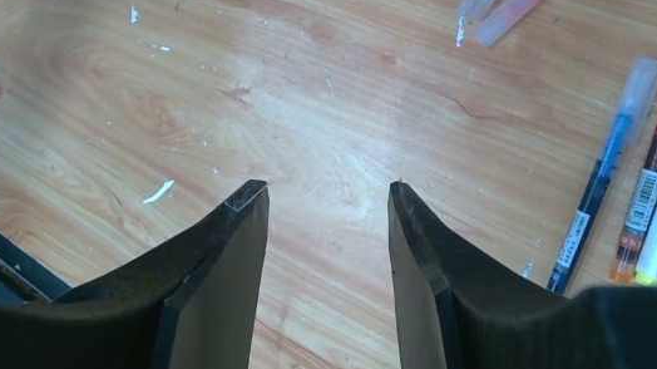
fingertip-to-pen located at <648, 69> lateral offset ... Right by 15.4cm
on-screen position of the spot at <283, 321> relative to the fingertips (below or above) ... Below
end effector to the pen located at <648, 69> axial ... 11.2cm
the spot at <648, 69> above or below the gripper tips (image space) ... Above
